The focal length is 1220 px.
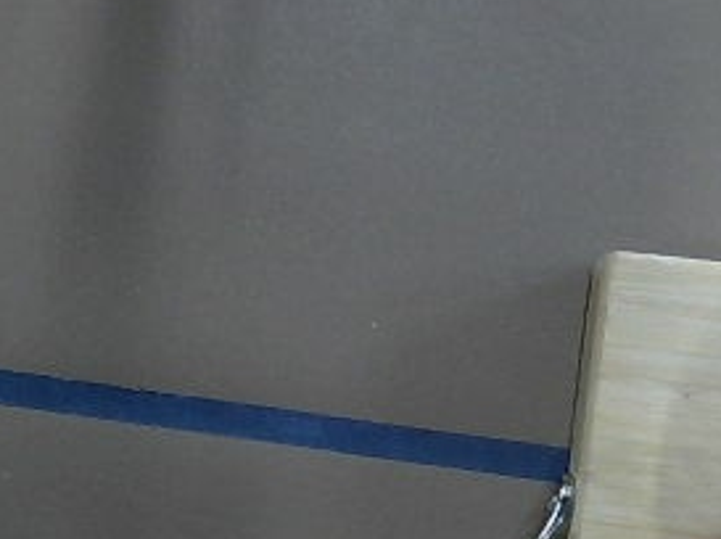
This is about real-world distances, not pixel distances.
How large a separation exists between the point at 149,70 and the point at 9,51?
1.61 inches

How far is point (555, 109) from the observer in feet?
1.172

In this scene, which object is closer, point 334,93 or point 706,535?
point 706,535

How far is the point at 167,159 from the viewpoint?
35.2cm

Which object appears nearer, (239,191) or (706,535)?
(706,535)

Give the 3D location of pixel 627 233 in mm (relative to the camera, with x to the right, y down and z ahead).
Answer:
(75, -10, 353)

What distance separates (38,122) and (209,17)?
0.190ft

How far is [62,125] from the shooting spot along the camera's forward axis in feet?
1.155

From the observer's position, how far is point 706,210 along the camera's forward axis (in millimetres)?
355

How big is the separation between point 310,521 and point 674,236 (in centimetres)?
13.0

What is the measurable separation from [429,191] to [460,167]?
1.1 centimetres

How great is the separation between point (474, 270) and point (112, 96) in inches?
4.52

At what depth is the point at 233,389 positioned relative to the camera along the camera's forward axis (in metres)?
0.344

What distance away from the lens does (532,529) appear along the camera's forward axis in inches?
13.41

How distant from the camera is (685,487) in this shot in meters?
0.329

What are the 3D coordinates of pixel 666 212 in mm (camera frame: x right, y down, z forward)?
(86, -15, 354)

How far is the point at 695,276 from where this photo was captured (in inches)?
13.28

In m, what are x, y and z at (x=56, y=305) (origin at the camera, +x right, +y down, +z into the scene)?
(-0.087, 0.010, 0.345)

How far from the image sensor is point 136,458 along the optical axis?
0.340 m
